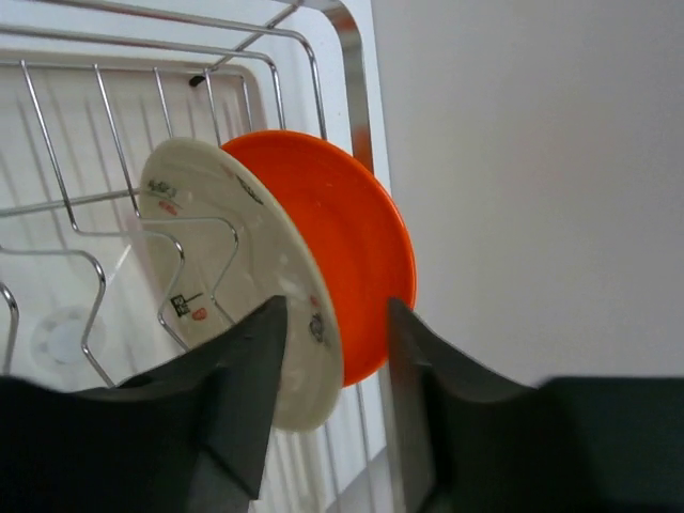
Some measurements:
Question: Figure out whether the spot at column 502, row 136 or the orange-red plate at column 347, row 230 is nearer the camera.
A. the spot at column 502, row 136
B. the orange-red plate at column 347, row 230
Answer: B.

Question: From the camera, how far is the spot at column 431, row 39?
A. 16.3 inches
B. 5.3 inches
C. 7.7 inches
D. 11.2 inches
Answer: A.

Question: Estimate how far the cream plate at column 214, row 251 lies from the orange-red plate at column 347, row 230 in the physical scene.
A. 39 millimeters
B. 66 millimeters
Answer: B.

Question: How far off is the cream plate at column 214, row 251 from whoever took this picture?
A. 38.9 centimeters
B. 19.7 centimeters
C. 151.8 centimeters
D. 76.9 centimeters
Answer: B.

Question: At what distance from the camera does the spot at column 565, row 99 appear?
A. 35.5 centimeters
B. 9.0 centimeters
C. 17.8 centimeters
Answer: A.

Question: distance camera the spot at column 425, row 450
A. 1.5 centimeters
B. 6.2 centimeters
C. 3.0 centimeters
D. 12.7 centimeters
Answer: B.

